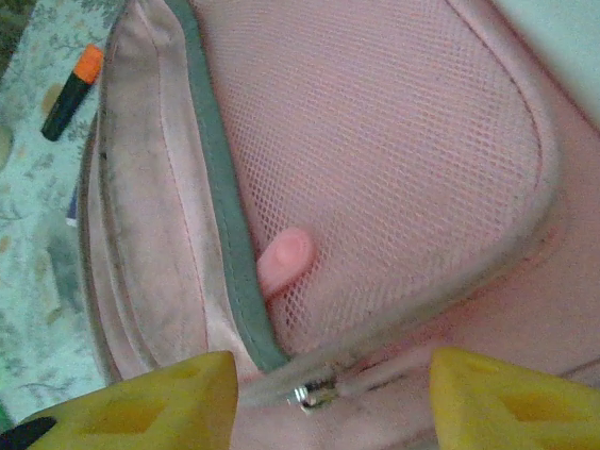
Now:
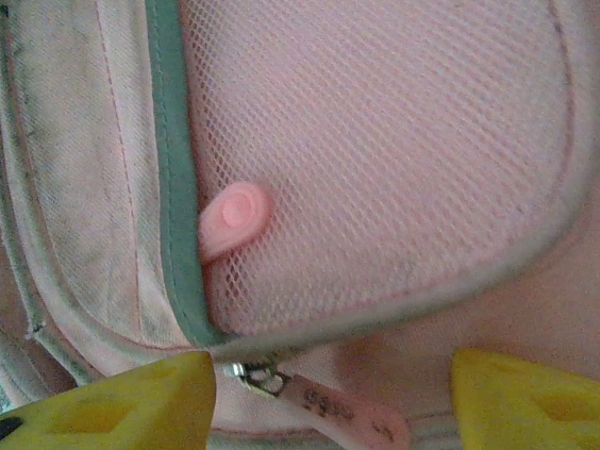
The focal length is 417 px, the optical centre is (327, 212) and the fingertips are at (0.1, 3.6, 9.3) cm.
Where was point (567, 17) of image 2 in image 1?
[516, 73]
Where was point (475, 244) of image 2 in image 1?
[488, 229]
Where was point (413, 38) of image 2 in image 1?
[409, 103]
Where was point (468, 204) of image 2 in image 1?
[476, 203]
